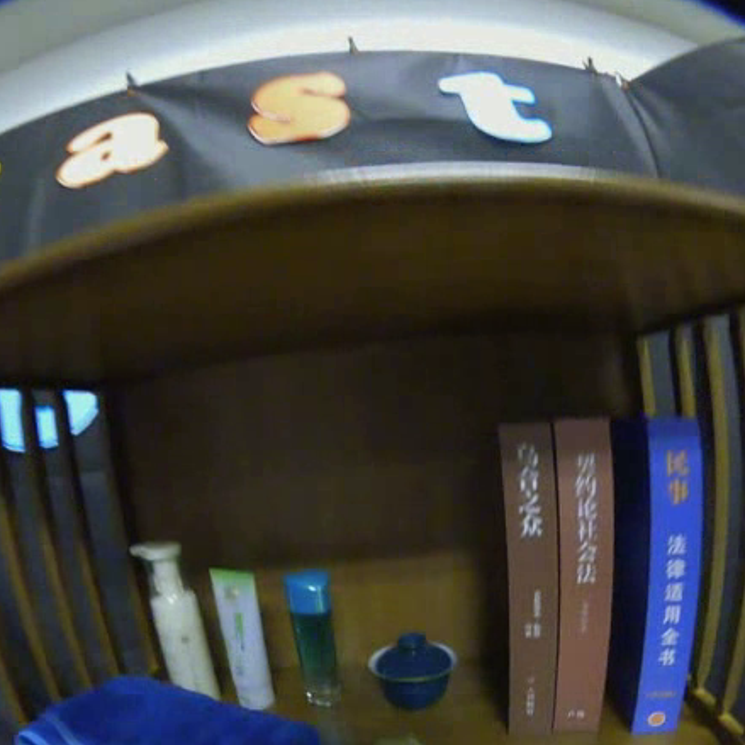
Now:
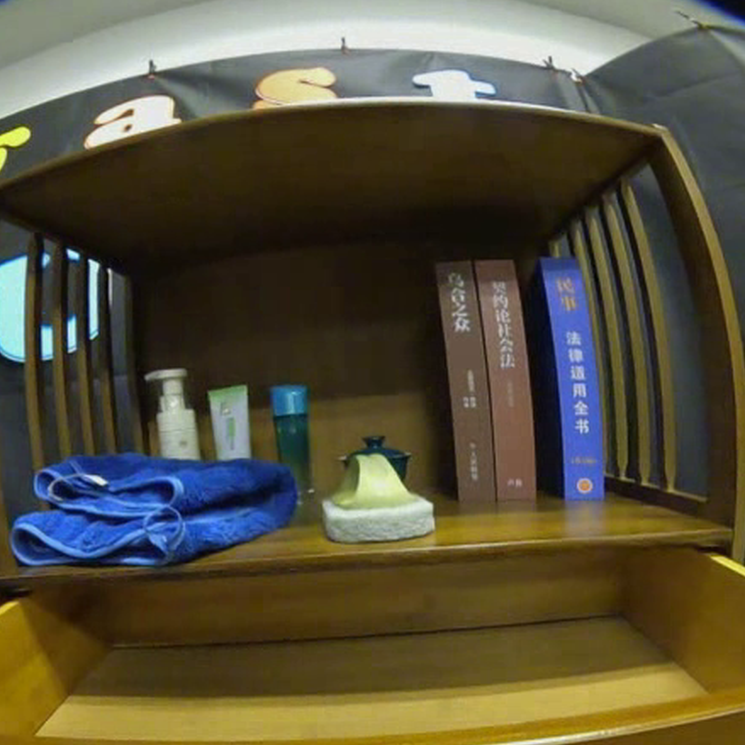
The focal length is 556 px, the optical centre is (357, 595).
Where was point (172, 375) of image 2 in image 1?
[163, 555]
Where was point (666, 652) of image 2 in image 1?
out of view
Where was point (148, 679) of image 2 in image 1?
out of view
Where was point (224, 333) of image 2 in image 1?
[227, 469]
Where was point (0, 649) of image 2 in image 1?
out of view
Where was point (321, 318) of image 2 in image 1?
[345, 452]
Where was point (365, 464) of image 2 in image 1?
out of view
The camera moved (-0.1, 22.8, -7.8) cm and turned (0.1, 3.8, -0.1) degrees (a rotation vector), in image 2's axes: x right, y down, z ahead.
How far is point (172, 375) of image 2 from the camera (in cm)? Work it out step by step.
Same point in image 1: (163, 555)
Lens distortion: too large to triangulate
Depth by eye ≈ 53.1 cm
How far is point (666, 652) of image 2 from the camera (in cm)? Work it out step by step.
Same point in image 1: out of view, so can't triangulate
Depth by eye ≈ 39.3 cm
